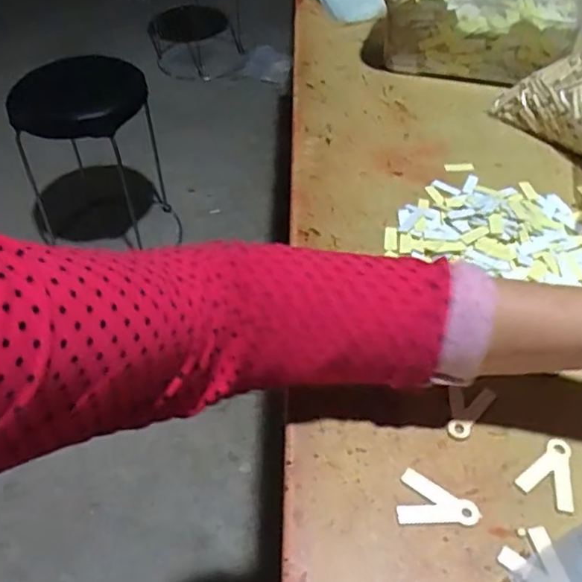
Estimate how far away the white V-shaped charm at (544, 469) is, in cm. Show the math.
Edge pixels: (559, 438), (559, 512)
Real span ~ 4.5 cm
Span in pixels = 512 - 438 = 74 px
Focal length ~ 570 px
Depth = focal length * real span / span in pixels = 570 * 4.5 / 74 = 34.7 cm
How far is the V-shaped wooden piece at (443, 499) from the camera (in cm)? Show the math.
Edge pixels: (395, 511), (480, 512)
Real span ~ 5.0 cm
Span in pixels = sqrt((480 - 395)**2 + (512 - 511)**2) = 85 px
Depth = focal length * real span / span in pixels = 570 * 5.0 / 85 = 33.5 cm
